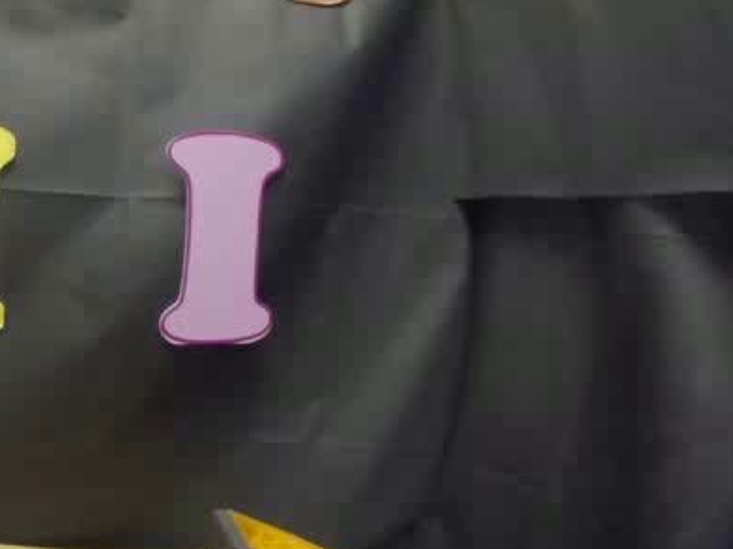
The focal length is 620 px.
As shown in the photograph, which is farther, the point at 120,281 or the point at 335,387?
the point at 335,387

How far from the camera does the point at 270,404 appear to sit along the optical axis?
0.83 m

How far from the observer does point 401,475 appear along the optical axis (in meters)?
0.96

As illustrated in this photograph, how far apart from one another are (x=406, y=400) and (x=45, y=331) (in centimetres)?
56.8

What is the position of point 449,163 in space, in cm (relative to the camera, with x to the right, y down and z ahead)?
(15.0, -20.3, 97.8)

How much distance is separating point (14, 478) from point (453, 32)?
1.09 m

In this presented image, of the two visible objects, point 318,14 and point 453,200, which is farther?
point 453,200

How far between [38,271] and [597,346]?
0.79 m

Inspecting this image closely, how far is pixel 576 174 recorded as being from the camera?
829 millimetres

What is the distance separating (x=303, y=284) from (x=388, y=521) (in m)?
0.50

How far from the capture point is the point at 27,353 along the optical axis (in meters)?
0.65

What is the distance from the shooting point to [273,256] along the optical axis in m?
0.80

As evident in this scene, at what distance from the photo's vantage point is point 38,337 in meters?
0.66

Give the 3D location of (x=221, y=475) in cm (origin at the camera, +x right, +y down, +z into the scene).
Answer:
(-19.0, 33.4, 80.0)

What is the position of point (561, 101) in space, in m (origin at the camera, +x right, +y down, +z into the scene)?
(0.328, -0.280, 0.844)

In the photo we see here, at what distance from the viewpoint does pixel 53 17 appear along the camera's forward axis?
66.0 cm

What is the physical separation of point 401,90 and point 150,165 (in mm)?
451

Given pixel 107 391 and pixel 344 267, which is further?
pixel 344 267

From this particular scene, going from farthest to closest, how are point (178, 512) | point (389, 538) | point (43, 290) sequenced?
point (389, 538), point (178, 512), point (43, 290)

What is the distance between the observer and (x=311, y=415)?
861 mm

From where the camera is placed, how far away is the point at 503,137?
3.044 ft

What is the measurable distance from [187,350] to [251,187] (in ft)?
0.86

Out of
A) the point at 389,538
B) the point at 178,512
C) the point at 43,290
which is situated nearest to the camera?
the point at 43,290
